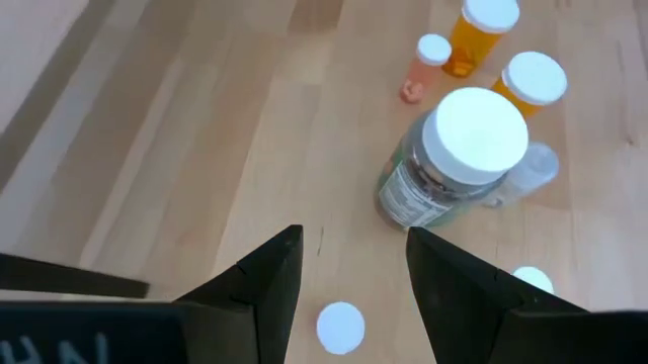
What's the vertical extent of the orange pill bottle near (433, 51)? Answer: ~61 mm
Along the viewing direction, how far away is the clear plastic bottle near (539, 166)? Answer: ~224 mm
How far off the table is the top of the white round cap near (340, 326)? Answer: ~63 mm
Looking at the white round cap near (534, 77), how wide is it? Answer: ~46 mm
